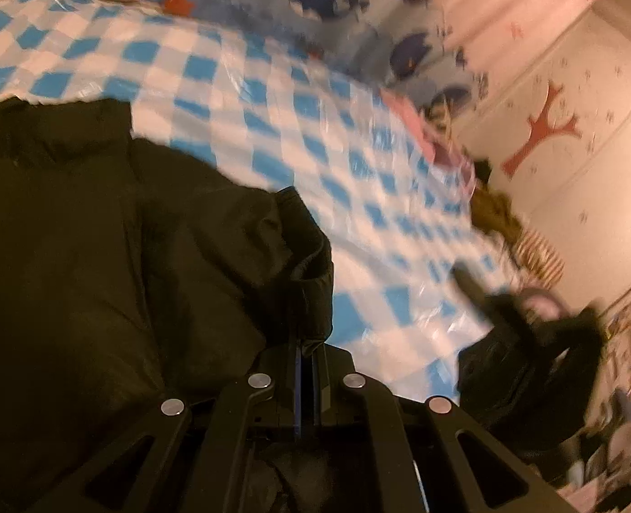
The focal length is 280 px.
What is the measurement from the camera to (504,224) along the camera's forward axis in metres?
0.946

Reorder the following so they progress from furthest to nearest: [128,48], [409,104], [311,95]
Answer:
[409,104] → [311,95] → [128,48]

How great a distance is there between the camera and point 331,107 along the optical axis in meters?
0.532

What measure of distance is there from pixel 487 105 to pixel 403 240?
134.5cm

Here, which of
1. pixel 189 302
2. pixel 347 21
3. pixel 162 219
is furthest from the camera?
pixel 347 21

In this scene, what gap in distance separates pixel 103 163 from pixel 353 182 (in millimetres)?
377

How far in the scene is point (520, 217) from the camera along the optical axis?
120.8cm

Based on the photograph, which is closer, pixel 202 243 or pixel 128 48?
pixel 202 243

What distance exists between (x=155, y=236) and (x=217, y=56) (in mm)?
400

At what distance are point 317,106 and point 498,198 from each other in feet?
2.945

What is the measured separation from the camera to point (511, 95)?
1138 mm

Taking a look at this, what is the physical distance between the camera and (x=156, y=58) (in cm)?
29.4

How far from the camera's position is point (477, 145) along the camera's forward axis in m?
1.346

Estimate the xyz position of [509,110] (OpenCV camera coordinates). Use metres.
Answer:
(1.134, -0.841, 1.179)

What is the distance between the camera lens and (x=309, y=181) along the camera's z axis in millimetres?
366

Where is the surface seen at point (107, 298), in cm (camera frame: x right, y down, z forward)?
(-11.3, 2.3, 12.1)

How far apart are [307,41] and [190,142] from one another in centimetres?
67.2

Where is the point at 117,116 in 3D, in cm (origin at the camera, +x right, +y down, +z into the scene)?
(-18.3, -13.3, 19.1)

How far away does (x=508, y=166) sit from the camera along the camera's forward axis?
1239mm

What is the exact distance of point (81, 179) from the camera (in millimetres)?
147

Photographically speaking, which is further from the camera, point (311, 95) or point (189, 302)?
point (311, 95)

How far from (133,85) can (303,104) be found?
1.032ft

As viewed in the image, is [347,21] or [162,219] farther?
[347,21]
